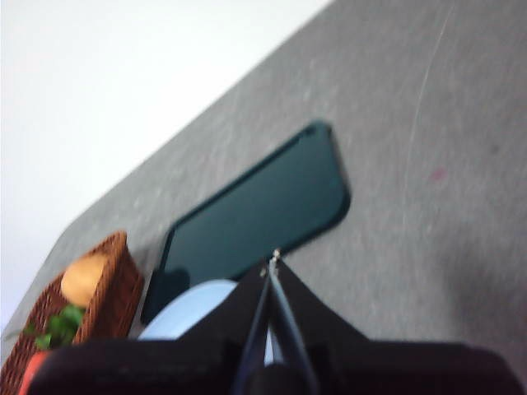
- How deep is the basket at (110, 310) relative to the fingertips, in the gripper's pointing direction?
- 0.223 meters.
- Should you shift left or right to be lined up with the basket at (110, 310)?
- Left.
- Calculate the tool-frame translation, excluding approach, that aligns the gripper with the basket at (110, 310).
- Left by 0.170 meters and down by 0.185 meters.
